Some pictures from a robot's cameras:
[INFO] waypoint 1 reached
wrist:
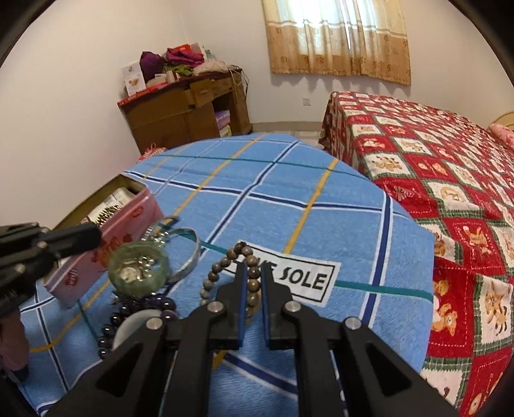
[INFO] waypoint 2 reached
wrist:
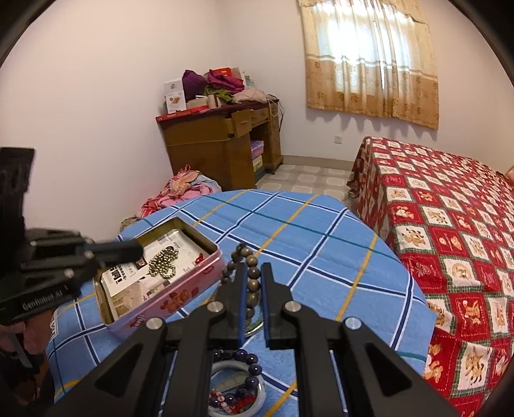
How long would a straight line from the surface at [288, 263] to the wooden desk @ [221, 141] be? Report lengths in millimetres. 1070 millimetres
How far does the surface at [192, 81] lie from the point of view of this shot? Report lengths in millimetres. 1117 millimetres
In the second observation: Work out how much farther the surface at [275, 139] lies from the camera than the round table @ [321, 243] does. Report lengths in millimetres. 1673 millimetres
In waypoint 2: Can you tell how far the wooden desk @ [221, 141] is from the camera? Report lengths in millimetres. 1165 millimetres
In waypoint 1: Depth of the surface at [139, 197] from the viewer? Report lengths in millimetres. 208 millimetres
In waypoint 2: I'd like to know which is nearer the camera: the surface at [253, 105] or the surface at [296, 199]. The surface at [296, 199]
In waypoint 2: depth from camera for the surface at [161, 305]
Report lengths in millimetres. 214 millimetres
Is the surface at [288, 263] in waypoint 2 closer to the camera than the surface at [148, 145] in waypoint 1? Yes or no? Yes
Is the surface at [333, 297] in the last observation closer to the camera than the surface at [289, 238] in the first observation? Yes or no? No
